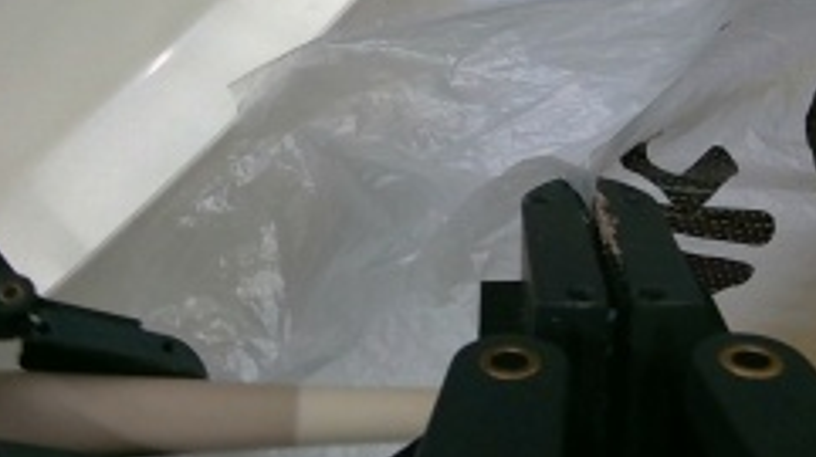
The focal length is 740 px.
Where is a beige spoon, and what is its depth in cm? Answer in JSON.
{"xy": [113, 418], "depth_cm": 16.8}
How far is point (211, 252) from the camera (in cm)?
25.4
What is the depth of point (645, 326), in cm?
7.5
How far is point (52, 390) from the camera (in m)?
0.17
